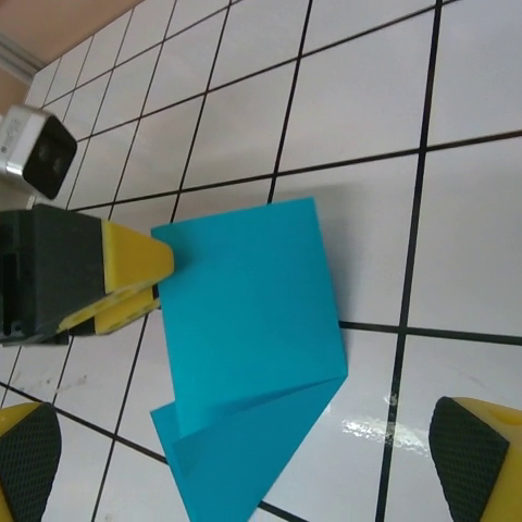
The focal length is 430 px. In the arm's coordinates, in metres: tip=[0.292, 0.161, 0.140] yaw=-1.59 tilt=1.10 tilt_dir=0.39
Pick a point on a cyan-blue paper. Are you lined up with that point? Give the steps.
Cyan-blue paper: at (253, 337)
Spot straight below the gripper: (433, 455)
Offset right in the image ≈ -0.068 m
Offset up in the image ≈ 0.060 m
Image right, in the arm's axes = (cos(yaw), sin(yaw)) = (cos(-1.59), sin(-1.59)) = (-0.019, -1.000)
Image up, in the arm's axes = (-sin(yaw), cos(yaw)) = (1.000, -0.019)
Move = offset right * image right + offset up * image up = -0.068 * (-0.019, -1.000) + 0.060 * (1.000, -0.019) = (0.061, 0.067) m
Goal = tip + move = (0.292, 0.161) + (0.061, 0.067) = (0.353, 0.228) m
Distance to move = sqrt(0.061^2 + 0.067^2) = 0.091 m
Lined up (within 0.02 m)? 0.091 >= 0.02, so no
